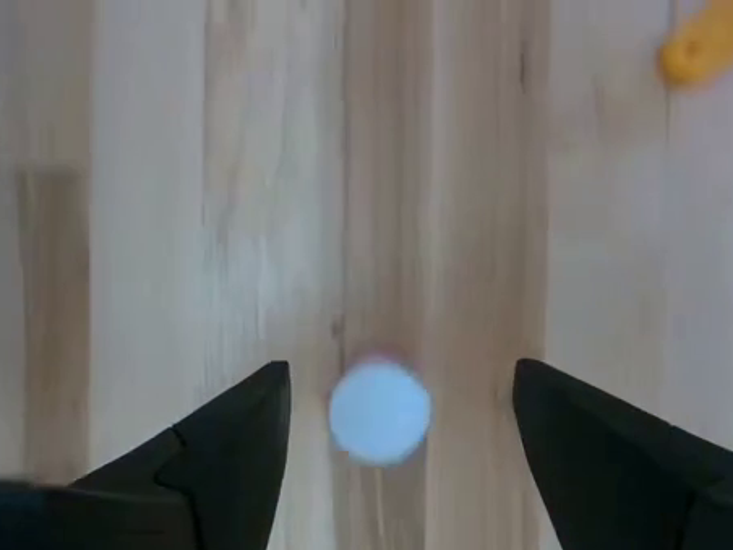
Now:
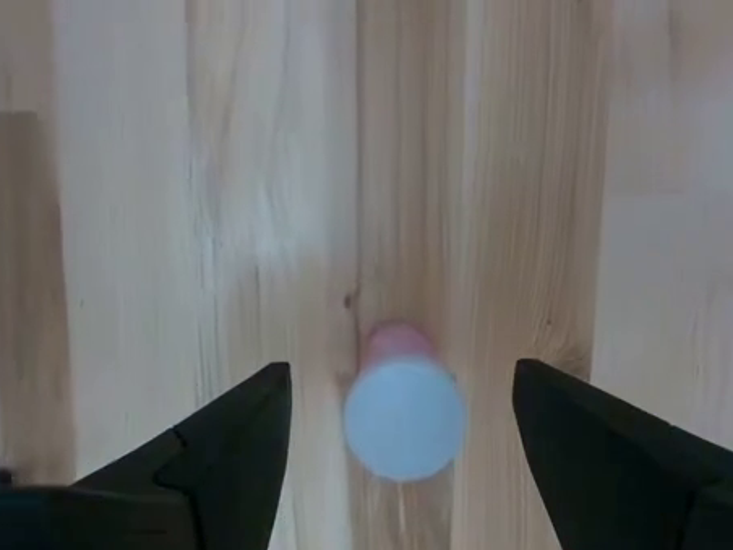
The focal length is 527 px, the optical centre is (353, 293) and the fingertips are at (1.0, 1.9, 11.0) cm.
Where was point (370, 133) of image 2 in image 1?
[354, 189]
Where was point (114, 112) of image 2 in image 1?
[140, 168]
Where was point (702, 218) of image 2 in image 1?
[630, 261]
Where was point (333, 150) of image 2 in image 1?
[323, 202]
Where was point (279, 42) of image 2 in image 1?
[280, 114]
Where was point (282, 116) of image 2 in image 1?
[282, 173]
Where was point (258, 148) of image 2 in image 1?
[261, 200]
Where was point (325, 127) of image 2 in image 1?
[317, 183]
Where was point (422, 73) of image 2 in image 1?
[397, 141]
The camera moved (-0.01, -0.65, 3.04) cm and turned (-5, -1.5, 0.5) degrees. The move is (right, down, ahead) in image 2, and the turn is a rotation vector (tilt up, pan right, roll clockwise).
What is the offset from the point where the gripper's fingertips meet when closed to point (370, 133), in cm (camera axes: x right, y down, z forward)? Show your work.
Same point in image 1: (354, 189)
Lens distortion: small
Corrected for the turn = (354, 189) rotated by (5, 1.5, -0.5) degrees = (367, 140)
Shift in y = 140 - 133 = 7 px, too small to triangulate
Depth by eye ≈ 16.5 cm
Right of the camera = (x - centre x) * depth / focal length = (370 - 353) * 16.5 / 527 = 0.5 cm
Down from the camera = (y - centre y) * depth / focal length = (133 - 293) * 16.5 / 527 = -5.0 cm
Offset = (right, down, depth) - fingertips = (0.5, -5.0, 16.5) - (1.0, 1.9, 11.0) = (-0.5, -6.9, 5.5) cm
Between the fingers? no
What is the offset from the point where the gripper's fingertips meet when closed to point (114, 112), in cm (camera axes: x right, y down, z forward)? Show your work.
Same point in image 1: (140, 168)
Lens distortion: small
Corrected for the turn = (140, 168) rotated by (5, 1.5, -0.5) degrees = (150, 122)
Shift in x = 150 - 114 = 36 px
Pixels from centre = 150 - 353 = -203 px
Depth = (focal length * move right - pixels from centre * move ahead) / shift = (527 * (-0.01) - (-203) * 3.04) / 36 = (-5.27 - (-617.12)) / 36 = 611.85 / 36 = 17.0 cm
Right of the camera = (x - centre x) * depth / focal length = (114 - 353) * 17.0 / 527 = -7.7 cm
Down from the camera = (y - centre y) * depth / focal length = (112 - 293) * 17.0 / 527 = -5.8 cm
Offset = (right, down, depth) - fingertips = (-7.7, -5.8, 17.0) - (1.0, 1.9, 11.0) = (-8.7, -7.7, 6.0) cm
Between the fingers? no
